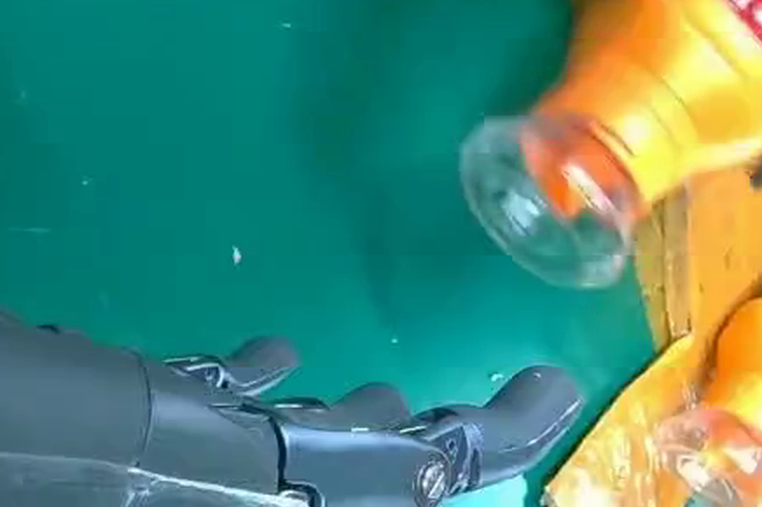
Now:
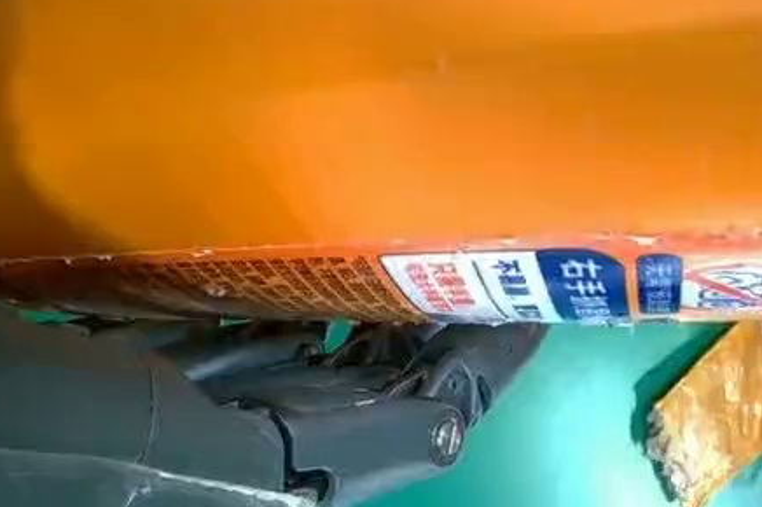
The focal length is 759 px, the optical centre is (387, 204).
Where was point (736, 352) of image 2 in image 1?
[621, 427]
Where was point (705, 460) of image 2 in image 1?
out of view
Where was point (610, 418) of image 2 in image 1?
out of view
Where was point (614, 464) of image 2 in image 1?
out of view
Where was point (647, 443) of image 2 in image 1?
out of view
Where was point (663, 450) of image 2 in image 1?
out of view
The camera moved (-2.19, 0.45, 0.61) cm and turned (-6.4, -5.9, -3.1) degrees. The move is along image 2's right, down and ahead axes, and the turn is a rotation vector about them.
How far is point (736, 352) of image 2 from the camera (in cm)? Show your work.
Match in image 1: (621, 427)
Lens distortion: small
Corrected for the turn = (621, 427) rotated by (6.4, 5.9, 3.1) degrees = (691, 358)
Parallax in x = 691 - 736 = -45 px
Pixels from centre = 691 - 387 = 304 px
Depth = (focal length × move right - pixels from centre × move ahead) / parallax = (759 × (-2.19) - 304 × 0.61) / (-45) = (-1662.21 - 185.44) / (-45) = -1847.65 / (-45) = 41.1 cm
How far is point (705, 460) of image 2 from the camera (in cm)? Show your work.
Match in image 1: out of view, so can't triangulate
Estimated depth ≈ 43.1 cm
